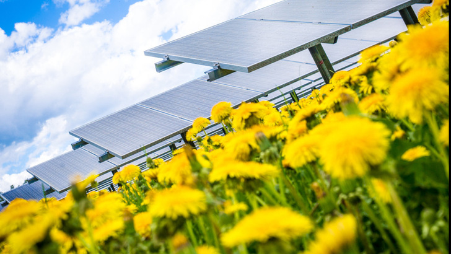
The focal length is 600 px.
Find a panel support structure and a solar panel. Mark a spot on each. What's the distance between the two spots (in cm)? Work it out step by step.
Panel support structure: at (322, 62), depth ≈ 437.9 cm
Solar panel: at (246, 43), depth ≈ 479.4 cm
Offset in the image plane ≈ 57.1 cm
Depth offset = 479.4 − 437.9 = 41.5 cm
Straight-line distance = √(offset in the image plane² + depth offset²) = √(57.1² + 41.5²) = 70.6 cm
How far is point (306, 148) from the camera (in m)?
2.217
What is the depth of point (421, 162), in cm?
217.7
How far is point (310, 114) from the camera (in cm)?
265.2
